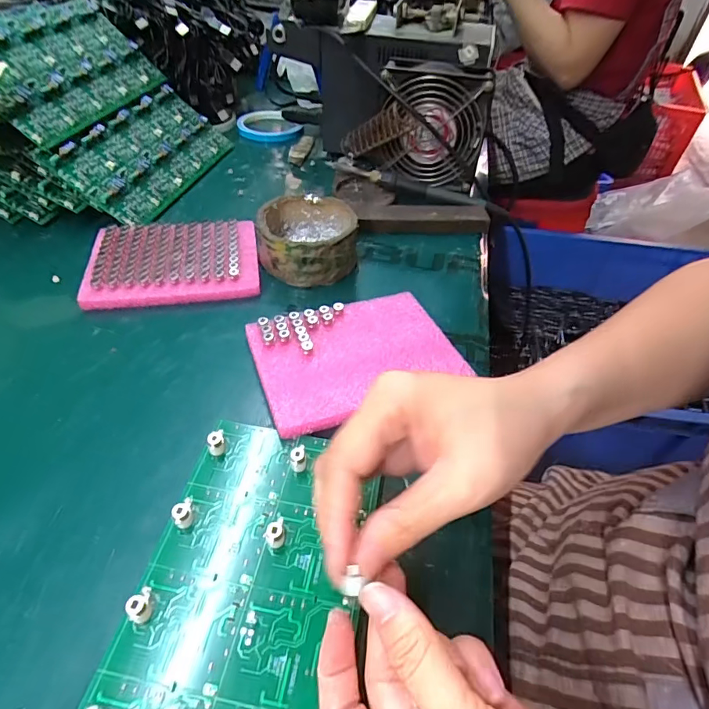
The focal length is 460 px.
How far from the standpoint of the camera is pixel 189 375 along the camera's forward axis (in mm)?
330

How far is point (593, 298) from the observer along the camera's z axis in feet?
3.845

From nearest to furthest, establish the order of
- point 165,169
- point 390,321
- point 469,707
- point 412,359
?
point 469,707, point 412,359, point 390,321, point 165,169

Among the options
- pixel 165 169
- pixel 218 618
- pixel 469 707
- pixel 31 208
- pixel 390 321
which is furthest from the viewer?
pixel 165 169

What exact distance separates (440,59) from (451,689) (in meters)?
0.539

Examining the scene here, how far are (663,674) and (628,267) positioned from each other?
110.5 cm

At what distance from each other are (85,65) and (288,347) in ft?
1.277

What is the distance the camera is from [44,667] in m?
0.207

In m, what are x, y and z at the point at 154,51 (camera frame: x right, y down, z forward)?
(-0.247, -0.374, 0.567)

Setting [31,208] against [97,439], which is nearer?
[97,439]

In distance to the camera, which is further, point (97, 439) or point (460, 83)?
point (460, 83)

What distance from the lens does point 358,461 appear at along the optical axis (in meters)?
0.187

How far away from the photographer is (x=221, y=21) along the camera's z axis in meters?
0.566

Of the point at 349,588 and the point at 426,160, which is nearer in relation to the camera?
the point at 349,588

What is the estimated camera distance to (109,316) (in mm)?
370

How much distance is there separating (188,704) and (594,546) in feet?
0.845

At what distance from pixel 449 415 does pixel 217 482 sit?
148 millimetres

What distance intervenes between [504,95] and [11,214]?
96.4 cm

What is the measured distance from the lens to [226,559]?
236mm

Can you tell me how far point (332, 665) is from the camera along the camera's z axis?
0.187 meters

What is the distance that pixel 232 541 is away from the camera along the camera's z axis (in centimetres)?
24.3

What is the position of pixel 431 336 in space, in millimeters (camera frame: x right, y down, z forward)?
(60, -14, 355)

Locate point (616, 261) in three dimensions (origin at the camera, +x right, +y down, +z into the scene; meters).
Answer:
(0.642, -0.228, 1.127)
